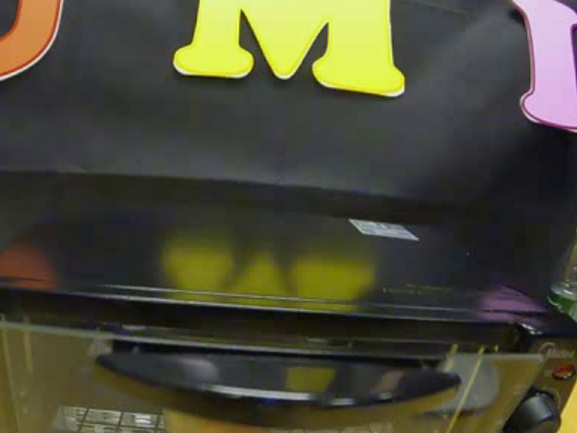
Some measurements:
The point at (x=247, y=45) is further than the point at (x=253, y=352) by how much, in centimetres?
It's 44.5 centimeters farther away.
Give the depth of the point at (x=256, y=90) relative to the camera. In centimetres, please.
The point at (x=256, y=90) sits about 62.3 centimeters away.
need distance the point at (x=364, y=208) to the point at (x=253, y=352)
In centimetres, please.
Estimated: 49.9 centimeters.
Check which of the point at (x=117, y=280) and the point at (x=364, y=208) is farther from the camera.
The point at (x=364, y=208) is deeper.
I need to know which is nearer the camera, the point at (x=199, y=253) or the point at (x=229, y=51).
The point at (x=199, y=253).
